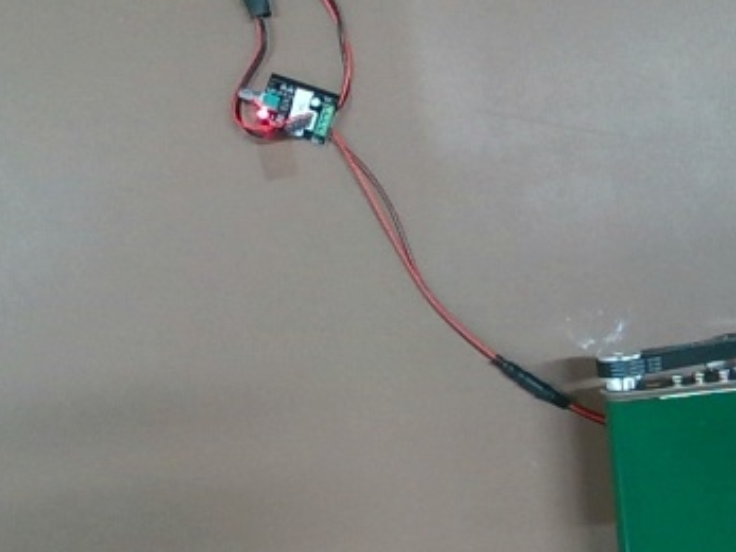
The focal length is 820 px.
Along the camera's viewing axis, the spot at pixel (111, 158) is 564 millimetres out.
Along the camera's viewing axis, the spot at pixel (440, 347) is 564 millimetres out.
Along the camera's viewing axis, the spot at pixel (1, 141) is 565 millimetres out.
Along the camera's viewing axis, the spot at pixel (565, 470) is 565 millimetres out.
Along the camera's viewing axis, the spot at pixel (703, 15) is 551 millimetres out.
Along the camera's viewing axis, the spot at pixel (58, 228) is 567 millimetres out.
